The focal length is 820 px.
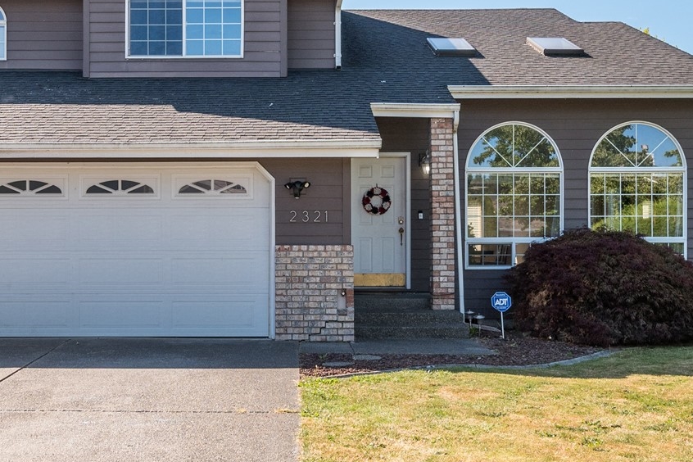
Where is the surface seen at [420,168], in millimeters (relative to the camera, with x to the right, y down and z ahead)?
(1171, -1019, 13203)

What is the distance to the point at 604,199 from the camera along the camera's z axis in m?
13.3

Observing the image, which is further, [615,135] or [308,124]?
[615,135]

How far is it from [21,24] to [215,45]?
3.39 meters

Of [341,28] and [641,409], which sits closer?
[641,409]

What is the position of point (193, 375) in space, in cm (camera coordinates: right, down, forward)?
(-159, 149, 848)

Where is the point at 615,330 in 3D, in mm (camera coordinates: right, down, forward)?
(3486, 1279, 11040)

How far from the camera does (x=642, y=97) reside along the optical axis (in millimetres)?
12897

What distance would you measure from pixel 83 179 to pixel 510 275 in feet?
21.1

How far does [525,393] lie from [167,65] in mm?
7809

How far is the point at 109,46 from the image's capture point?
41.4ft

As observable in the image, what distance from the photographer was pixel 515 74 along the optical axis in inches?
517

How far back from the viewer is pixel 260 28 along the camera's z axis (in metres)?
12.7

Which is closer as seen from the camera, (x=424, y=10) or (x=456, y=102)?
(x=456, y=102)

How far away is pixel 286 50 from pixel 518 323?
5531mm

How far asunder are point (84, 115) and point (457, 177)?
5.68 meters

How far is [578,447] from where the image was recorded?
6.02 m

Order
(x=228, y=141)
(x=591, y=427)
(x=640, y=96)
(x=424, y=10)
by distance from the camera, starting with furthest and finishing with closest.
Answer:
(x=424, y=10), (x=640, y=96), (x=228, y=141), (x=591, y=427)

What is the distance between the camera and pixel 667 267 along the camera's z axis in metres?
11.5

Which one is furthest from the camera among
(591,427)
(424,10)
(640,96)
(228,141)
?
(424,10)

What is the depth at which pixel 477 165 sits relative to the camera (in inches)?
516

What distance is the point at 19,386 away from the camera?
7.88 meters

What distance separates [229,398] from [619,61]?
949 cm
